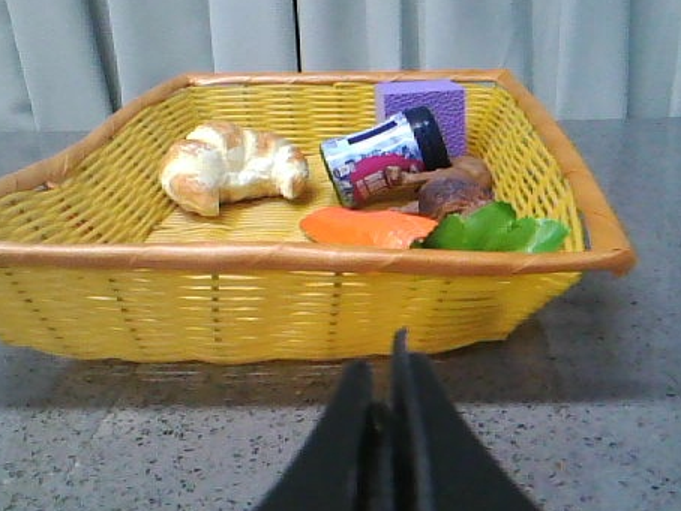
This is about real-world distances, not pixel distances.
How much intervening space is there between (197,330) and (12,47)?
0.595m

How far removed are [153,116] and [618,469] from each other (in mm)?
414

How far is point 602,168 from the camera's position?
0.584 meters

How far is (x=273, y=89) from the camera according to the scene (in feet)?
1.990

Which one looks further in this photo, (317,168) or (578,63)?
(578,63)

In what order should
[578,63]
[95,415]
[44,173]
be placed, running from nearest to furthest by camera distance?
1. [95,415]
2. [44,173]
3. [578,63]

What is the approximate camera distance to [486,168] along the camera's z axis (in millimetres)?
484

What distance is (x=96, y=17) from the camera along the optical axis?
0.758 metres

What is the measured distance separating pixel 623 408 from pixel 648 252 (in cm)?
16.6

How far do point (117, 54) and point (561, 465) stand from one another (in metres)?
0.641

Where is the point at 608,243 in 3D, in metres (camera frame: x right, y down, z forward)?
(0.099, -0.004, 0.269)

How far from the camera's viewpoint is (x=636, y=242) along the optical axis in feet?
1.450

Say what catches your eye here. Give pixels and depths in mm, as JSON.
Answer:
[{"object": "croissant", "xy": [233, 162], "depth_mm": 499}, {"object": "purple block", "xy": [449, 111], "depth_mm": 518}, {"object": "dark bottle", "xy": [387, 153], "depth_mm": 471}, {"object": "yellow basket", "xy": [257, 298], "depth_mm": 278}]

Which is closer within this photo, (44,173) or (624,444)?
(624,444)

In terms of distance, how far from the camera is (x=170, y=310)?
0.936 feet

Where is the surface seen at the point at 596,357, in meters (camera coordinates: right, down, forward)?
(0.113, 0.045, 0.325)

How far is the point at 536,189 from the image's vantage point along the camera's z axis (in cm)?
38.7

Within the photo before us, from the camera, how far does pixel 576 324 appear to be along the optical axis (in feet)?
1.155
